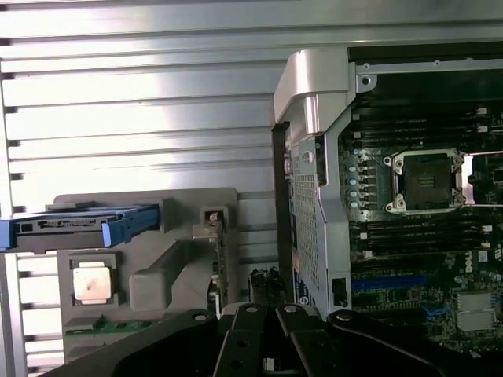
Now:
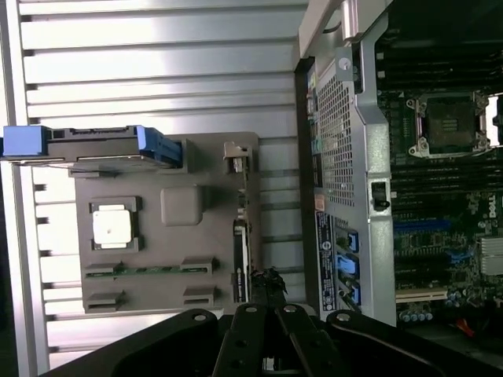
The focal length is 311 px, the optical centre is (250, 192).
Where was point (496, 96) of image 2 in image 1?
[471, 155]
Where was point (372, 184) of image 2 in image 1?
[333, 280]
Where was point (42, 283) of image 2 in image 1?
[24, 336]
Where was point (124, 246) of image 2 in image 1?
[104, 302]
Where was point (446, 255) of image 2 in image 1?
[422, 310]
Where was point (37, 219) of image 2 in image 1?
[19, 273]
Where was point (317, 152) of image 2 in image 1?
[293, 214]
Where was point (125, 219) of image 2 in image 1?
[105, 276]
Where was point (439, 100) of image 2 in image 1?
[416, 157]
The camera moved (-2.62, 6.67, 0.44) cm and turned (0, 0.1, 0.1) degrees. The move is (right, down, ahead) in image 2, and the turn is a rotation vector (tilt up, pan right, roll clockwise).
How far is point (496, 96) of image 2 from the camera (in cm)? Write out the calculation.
In image 1: (471, 155)
Lens distortion: small
Without the rotation = (471, 155) rotated by (0, -0.1, -0.1) degrees = (470, 155)
Shift in y = 155 - 96 = 59 px
Pixels from centre = 155 - 192 = -37 px
Depth = (focal length * move down - pixels from centre * move ahead) / shift = (311 * 6.67 - (-37) * 0.44) / 59 = (2074.37 - (-16.28)) / 59 = 2090.65 / 59 = 35.4 cm
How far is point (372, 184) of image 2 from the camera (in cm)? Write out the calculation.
In image 1: (333, 280)
Lens distortion: small
Without the rotation = (333, 280) rotated by (0, -0.1, -0.1) degrees = (333, 280)
Shift in y = 280 - 184 = 96 px
Pixels from centre = 280 - 192 = 88 px
Depth = (focal length * move down - pixels from centre * move ahead) / shift = (311 * 6.67 - 88 * 0.44) / 96 = (2074.37 - 38.72) / 96 = 2035.65 / 96 = 21.2 cm
